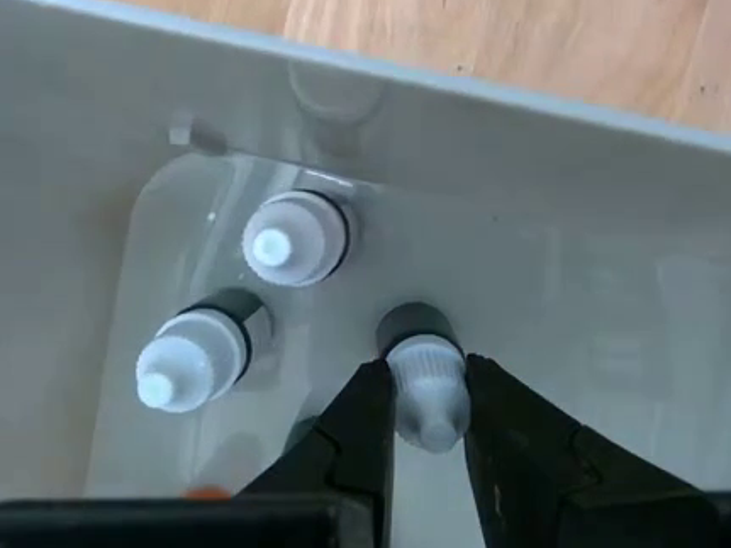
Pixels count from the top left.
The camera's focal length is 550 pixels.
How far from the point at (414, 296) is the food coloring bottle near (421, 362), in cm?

3.1

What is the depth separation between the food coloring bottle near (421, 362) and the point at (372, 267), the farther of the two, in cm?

2.9

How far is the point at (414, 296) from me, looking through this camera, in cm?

12.8

